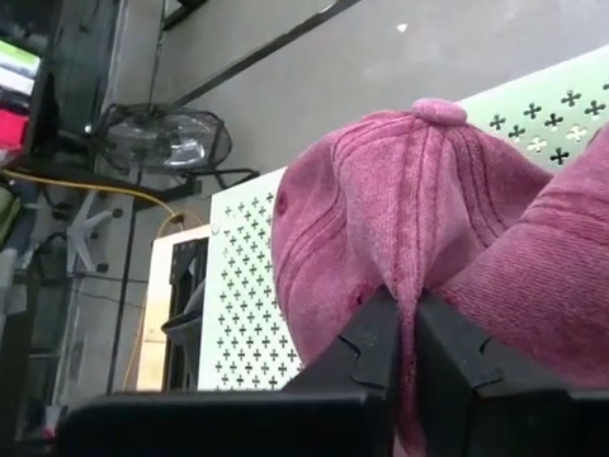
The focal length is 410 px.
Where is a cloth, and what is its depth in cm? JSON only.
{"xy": [600, 260], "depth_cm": 10.0}
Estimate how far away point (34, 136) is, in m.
1.72
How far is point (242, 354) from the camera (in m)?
0.26
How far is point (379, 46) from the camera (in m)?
1.66
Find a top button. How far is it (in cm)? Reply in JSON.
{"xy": [439, 112], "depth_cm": 12.8}
